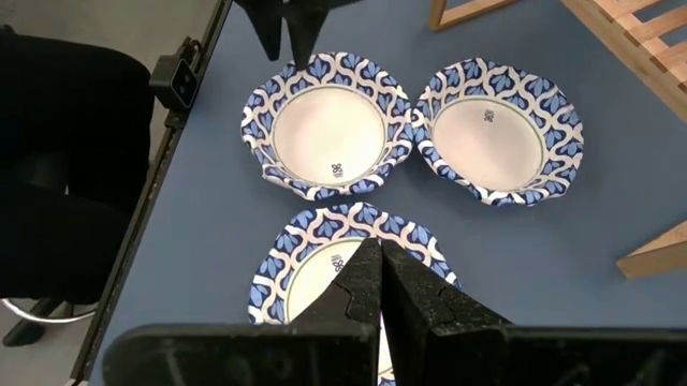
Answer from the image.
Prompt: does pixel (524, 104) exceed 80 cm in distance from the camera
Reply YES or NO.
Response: NO.

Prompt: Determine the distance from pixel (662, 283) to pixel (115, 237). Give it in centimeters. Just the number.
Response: 63

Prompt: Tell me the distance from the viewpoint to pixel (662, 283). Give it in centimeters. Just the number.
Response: 34

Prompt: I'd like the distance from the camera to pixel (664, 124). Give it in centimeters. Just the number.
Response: 43

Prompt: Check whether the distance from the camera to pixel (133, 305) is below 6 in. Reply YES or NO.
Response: NO.

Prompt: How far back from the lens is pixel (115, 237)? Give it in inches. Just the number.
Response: 18

